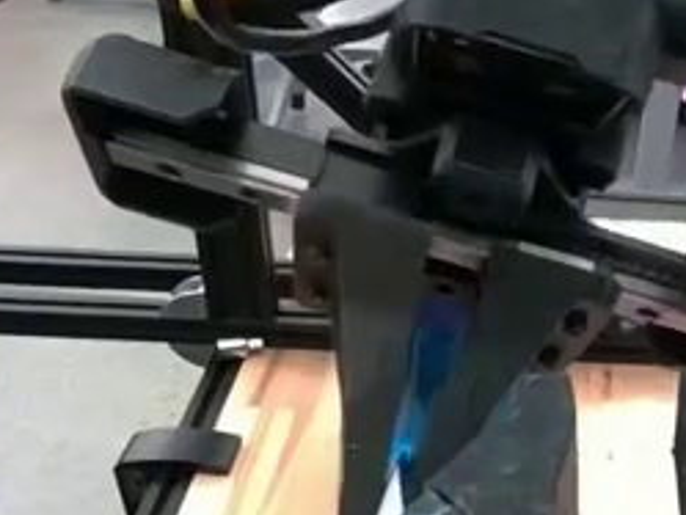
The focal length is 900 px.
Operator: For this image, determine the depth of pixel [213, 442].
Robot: 51.2cm
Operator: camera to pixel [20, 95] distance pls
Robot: 299.9cm
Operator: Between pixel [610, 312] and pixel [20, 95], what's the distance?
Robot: 302.1cm
